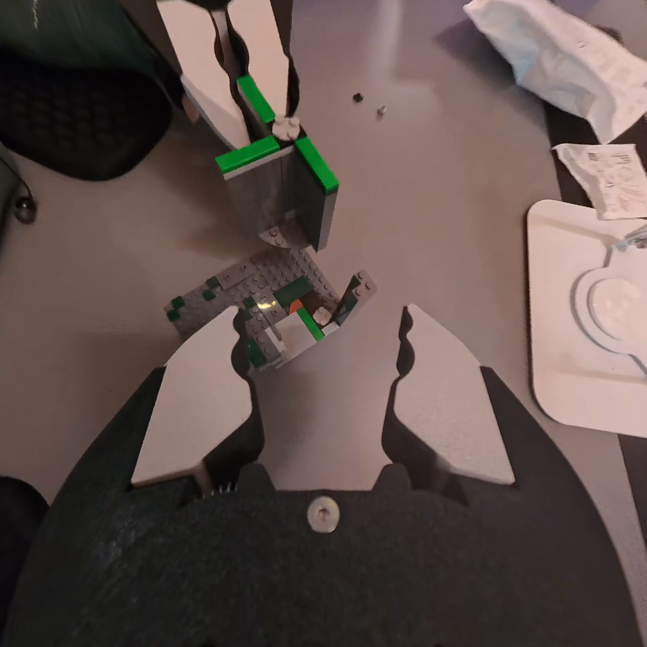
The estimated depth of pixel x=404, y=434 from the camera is 0.069 m.
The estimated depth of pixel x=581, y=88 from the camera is 0.280 m.
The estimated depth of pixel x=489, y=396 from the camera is 0.078 m.
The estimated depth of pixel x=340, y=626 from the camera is 0.038 m.
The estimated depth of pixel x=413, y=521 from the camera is 0.049 m.
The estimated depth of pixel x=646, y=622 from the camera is 0.206 m.
